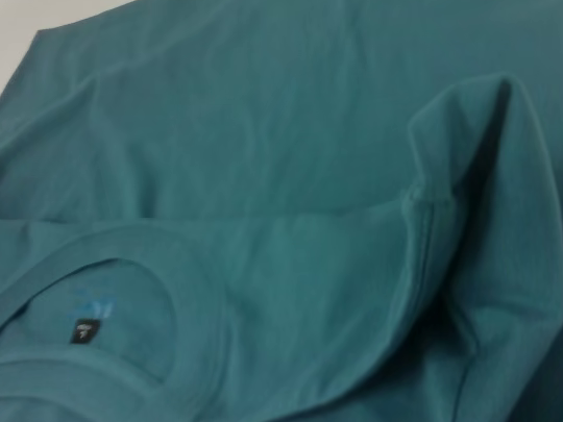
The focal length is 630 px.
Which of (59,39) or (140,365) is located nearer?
(140,365)

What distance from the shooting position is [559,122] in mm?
282

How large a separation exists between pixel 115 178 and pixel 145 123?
0.05 meters

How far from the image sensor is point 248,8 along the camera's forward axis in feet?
1.61

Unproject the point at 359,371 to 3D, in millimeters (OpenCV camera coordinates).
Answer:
(31, 64, 252)

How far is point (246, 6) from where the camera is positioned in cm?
49.4

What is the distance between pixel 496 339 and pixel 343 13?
0.867 feet

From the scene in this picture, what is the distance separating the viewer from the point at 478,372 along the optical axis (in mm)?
234

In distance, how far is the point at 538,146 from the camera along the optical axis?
0.776 ft

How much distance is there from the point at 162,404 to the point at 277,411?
0.06 meters

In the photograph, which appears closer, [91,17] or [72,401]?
[72,401]

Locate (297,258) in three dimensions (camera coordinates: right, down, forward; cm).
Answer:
(0.8, 2.3, 30.3)

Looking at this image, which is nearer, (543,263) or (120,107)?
(543,263)

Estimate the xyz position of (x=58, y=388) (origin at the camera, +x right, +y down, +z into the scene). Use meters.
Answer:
(-0.112, 0.090, 0.328)

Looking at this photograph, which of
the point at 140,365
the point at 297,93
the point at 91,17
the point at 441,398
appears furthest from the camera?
the point at 91,17

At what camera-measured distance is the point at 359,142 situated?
338 mm

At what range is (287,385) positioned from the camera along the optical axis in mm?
265

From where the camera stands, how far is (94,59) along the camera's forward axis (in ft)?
1.85

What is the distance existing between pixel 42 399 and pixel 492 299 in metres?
0.23

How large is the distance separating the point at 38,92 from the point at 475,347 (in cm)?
47.1

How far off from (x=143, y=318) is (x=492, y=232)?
0.18 metres

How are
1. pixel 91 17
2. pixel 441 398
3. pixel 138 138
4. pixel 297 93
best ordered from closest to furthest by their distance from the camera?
pixel 441 398 → pixel 297 93 → pixel 138 138 → pixel 91 17

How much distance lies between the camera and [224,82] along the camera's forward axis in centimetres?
44.0
